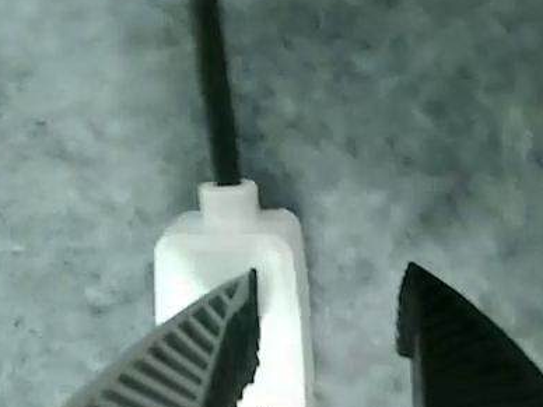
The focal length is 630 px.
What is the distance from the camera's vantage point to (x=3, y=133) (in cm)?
16.7

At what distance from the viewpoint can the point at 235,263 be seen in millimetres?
150

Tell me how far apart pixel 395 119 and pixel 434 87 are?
0.01 meters

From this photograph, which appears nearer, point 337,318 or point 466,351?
point 466,351

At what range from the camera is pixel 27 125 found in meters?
0.17

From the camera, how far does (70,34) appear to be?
0.514 feet

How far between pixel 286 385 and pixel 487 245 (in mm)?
62

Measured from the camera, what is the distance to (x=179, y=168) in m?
0.17

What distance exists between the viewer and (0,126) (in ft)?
0.55

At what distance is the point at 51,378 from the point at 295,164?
0.317ft

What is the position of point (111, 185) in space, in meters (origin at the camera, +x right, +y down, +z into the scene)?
(-0.042, -0.005, 0.169)

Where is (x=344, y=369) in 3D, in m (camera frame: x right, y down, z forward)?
(0.021, 0.047, 0.180)

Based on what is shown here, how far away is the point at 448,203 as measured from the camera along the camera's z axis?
0.522 feet

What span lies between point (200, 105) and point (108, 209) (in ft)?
0.12

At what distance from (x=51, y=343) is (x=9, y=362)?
0.01 m

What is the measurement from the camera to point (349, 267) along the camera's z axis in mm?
168

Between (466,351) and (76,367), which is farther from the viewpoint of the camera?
(76,367)

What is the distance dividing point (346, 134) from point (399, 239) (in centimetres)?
3.1

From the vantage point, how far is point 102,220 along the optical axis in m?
0.17

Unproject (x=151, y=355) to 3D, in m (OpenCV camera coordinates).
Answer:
(-0.019, 0.024, 0.104)
